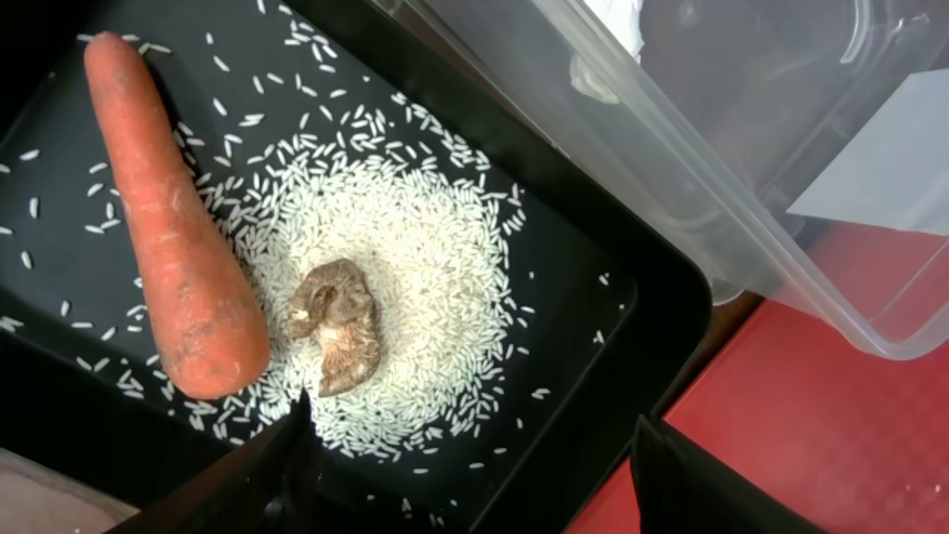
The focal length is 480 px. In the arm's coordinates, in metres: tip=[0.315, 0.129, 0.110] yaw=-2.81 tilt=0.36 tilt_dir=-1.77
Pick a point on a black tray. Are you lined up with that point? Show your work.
Black tray: at (104, 436)
Going straight down, the gripper lands at: (422, 309)
Offset right in the picture: about -0.118 m
Offset up in the picture: about -0.040 m
Picture right, in the arm's axes = (cos(yaw), sin(yaw)) = (cos(-2.81), sin(-2.81)) = (-0.946, -0.326)
Picture up, in the arm's axes = (-sin(yaw), cos(yaw)) = (0.326, -0.946)
Move = offset right * picture right + offset up * picture up = -0.118 * (-0.946, -0.326) + (-0.040) * (0.326, -0.946) = (0.099, 0.076) m
Goal = tip + move = (0.315, 0.129) + (0.099, 0.076) = (0.414, 0.205) m
Length of the move = sqrt(0.099^2 + 0.076^2) = 0.125 m
Lined up (within 0.02 m)? 0.125 >= 0.02, so no
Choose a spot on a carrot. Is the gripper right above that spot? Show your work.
Carrot: at (209, 327)
Going straight down, the gripper lands at: (422, 309)
Offset right in the picture: about -0.075 m
Offset up in the picture: about 0.005 m (as if seen from straight overhead; perspective puts the point's pixel below the landing spot)
Picture right, in the arm's axes = (cos(yaw), sin(yaw)) = (cos(-2.81), sin(-2.81)) = (-0.946, -0.326)
Picture up, in the arm's axes = (-sin(yaw), cos(yaw)) = (0.326, -0.946)
Move = offset right * picture right + offset up * picture up = -0.075 * (-0.946, -0.326) + 0.005 * (0.326, -0.946) = (0.073, 0.020) m
Goal = tip + move = (0.315, 0.129) + (0.073, 0.020) = (0.388, 0.149) m
Length of the move = sqrt(0.073^2 + 0.020^2) = 0.076 m
Lined up (within 0.02 m)? 0.076 >= 0.02, so no
